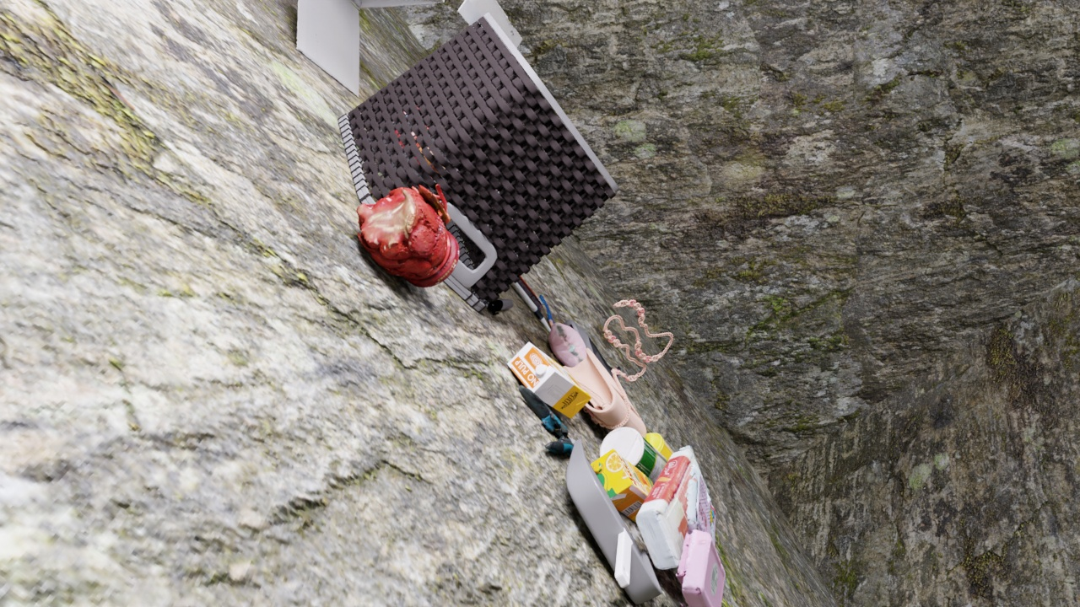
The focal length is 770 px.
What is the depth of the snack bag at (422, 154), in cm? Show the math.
Opposite edges: (399, 112), (450, 189)
Physical size ≈ 14.9 cm
Size in pixels = √((450 − 399)² + (189 − 112)²) = 92 px
Depth = focal length × physical size / size in pixels = 770 × 14.9 / 92 = 124.7 cm
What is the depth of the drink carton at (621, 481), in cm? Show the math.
Opposite edges: (593, 460), (640, 508)
Physical size ≈ 8.7 cm
Size in pixels = √((640 − 593)² + (508 − 460)²) = 67 px
Depth = focal length × physical size / size in pixels = 770 × 8.7 / 67 = 100.0 cm
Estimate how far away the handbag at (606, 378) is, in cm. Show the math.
Opposite edges: (635, 299), (598, 425)
Physical size ≈ 20.0 cm
Size in pixels = √((635 − 598)² + (425 − 299)²) = 131 px
Depth = focal length × physical size / size in pixels = 770 × 20.0 / 131 = 117.6 cm
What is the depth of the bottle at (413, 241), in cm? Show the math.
Opposite edges: (420, 185), (420, 287)
Physical size ≈ 10.5 cm
Size in pixels = 287 − 185 = 102 px
Depth = focal length × physical size / size in pixels = 770 × 10.5 / 102 = 79.3 cm
